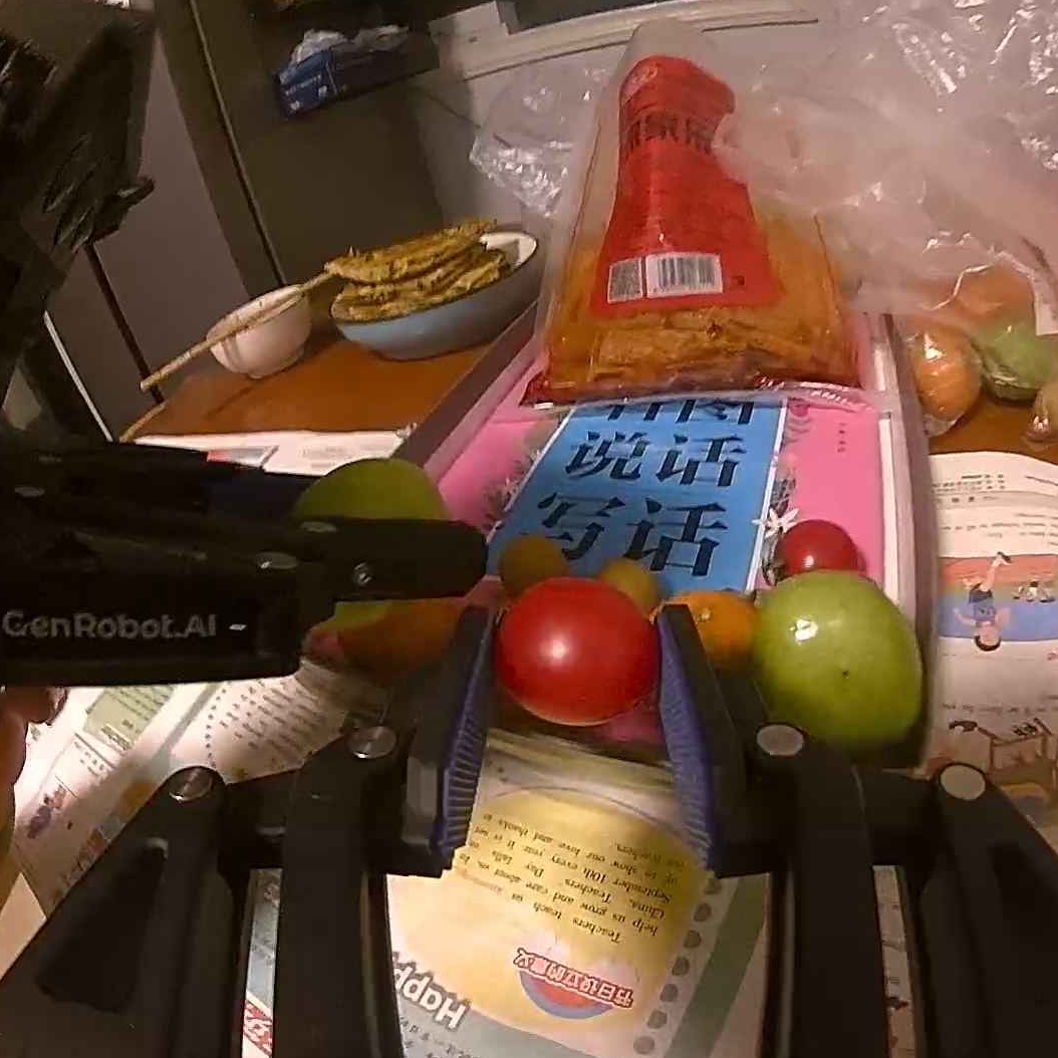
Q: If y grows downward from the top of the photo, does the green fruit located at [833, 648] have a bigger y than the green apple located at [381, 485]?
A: Yes.
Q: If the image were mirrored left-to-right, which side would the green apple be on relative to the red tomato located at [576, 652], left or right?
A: Right.
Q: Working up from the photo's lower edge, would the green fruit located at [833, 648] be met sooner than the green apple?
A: Yes.
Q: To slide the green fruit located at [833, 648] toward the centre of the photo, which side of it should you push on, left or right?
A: Right.
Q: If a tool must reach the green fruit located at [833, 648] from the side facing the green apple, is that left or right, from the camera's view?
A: Left.
